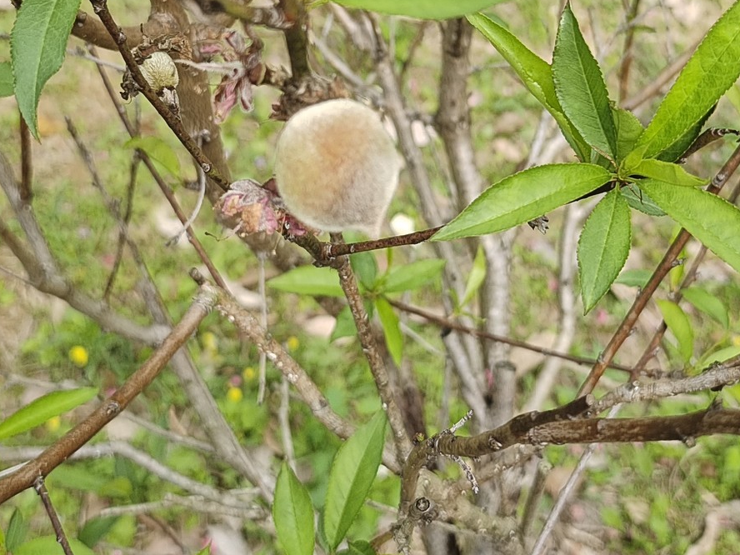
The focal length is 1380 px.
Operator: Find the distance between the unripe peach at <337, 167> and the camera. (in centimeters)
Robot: 37.5 cm
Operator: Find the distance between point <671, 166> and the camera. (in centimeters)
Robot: 41.2 cm
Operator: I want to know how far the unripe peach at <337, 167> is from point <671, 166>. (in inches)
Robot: 4.1 in
